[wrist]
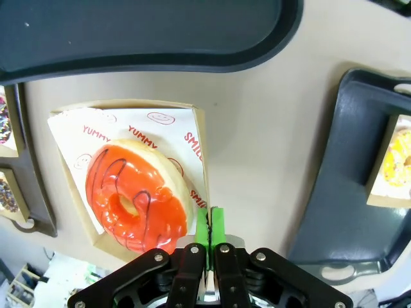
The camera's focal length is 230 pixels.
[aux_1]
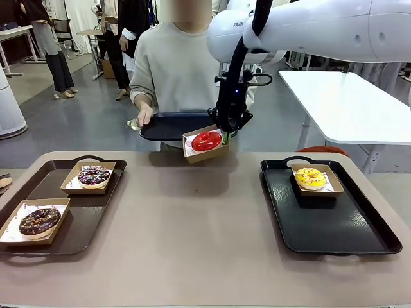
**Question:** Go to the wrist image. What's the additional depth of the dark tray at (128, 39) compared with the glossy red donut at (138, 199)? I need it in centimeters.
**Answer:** The gap is 12.1 cm.

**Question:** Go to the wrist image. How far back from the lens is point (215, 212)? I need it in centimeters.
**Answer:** I'd estimate 12.7 cm.

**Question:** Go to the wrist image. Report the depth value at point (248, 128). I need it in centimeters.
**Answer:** I'd say 29.6 cm.

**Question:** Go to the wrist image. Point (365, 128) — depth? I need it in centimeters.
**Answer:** Roughly 27.7 cm.

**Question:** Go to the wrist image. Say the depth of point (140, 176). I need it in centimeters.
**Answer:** Approximately 12.5 cm.

